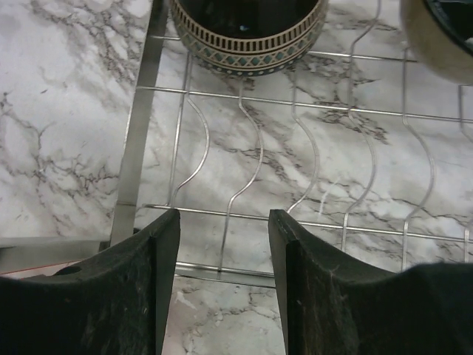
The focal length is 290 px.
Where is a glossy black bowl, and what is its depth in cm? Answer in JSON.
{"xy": [242, 37], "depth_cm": 17.8}
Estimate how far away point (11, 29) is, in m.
0.27
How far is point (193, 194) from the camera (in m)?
0.24
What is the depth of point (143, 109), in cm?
25.4
